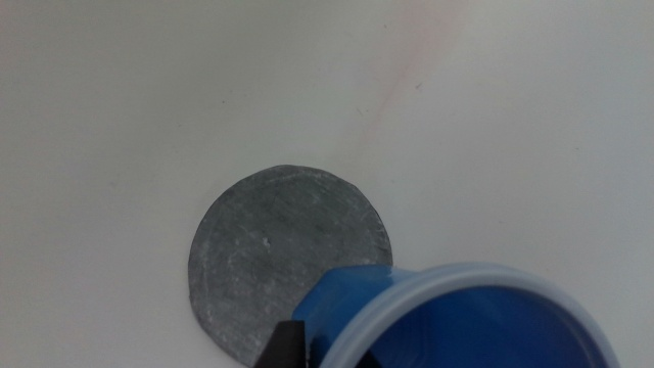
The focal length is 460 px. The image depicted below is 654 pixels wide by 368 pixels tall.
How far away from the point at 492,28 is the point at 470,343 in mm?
137

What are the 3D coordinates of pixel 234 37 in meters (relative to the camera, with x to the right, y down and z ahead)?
(-0.044, -0.067, 0.208)

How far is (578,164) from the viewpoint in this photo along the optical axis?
20.4cm

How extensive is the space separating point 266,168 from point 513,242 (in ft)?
0.364

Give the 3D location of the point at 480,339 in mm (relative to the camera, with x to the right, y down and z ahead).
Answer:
(55, 57, 172)

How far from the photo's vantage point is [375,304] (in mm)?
161

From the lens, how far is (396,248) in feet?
0.643

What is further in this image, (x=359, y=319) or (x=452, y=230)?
(x=452, y=230)

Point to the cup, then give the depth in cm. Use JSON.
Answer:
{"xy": [450, 317], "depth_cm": 17.4}

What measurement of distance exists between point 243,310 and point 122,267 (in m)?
0.055

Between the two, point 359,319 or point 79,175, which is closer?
point 359,319

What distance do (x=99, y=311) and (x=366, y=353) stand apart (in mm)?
134

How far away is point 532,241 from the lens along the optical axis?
19.9cm

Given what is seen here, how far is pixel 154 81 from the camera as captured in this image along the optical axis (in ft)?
0.673

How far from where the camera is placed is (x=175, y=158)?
0.660ft

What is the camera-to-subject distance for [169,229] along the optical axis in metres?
0.196

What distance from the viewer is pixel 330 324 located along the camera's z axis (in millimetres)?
160

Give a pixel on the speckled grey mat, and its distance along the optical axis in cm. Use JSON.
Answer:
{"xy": [277, 257], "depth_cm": 19.1}
